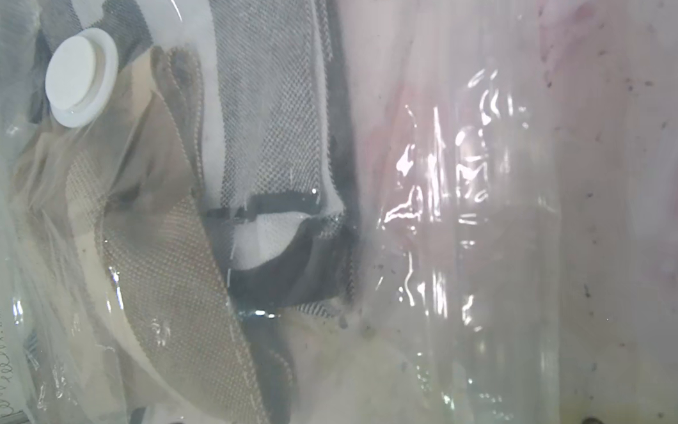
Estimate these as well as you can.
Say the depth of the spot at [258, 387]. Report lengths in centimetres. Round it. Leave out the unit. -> 22
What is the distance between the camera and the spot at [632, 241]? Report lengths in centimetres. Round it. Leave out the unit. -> 10
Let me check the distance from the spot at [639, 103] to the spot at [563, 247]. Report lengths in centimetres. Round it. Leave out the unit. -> 4
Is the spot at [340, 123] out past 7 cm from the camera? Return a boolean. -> True
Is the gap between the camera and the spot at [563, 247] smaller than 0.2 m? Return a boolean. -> True
